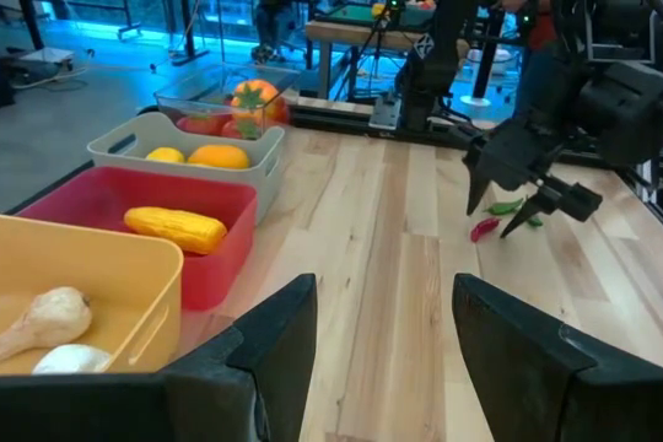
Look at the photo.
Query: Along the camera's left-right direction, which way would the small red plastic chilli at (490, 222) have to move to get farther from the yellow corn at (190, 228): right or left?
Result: Right
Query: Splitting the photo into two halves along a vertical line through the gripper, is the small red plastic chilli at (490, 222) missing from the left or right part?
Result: Left
